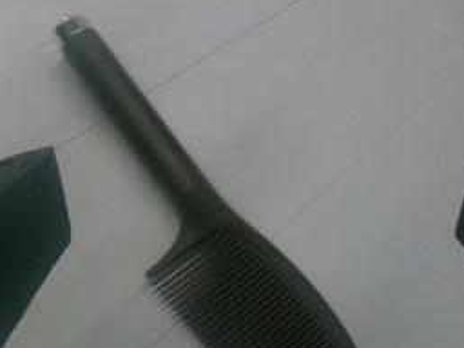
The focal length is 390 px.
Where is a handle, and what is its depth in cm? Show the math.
Position in the image: (169, 164)
Edges: (64, 22), (200, 205)
Apparent size = √((200 - 64)² + (205 - 22)²) = 228 px
Physical size ≈ 10.7 cm
Distance from the camera = focal length × physical size / apparent size = 390 × 10.7 / 228 = 18.3 cm
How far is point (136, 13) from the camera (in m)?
0.20
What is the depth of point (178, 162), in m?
0.17
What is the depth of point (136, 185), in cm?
17.6
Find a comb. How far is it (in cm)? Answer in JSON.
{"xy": [243, 299], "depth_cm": 16.8}
